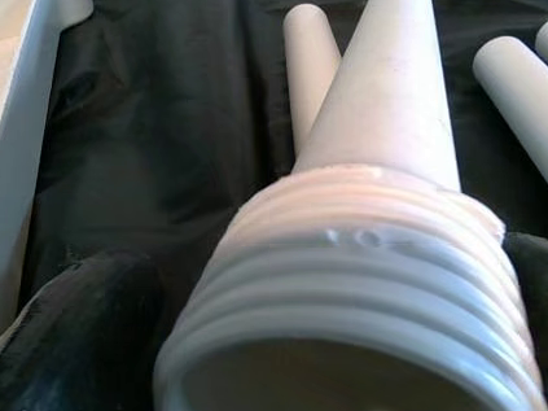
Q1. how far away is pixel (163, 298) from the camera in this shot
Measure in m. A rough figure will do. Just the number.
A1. 0.09

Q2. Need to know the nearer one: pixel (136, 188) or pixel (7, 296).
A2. pixel (7, 296)

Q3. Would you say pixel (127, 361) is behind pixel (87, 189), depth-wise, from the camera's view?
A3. no

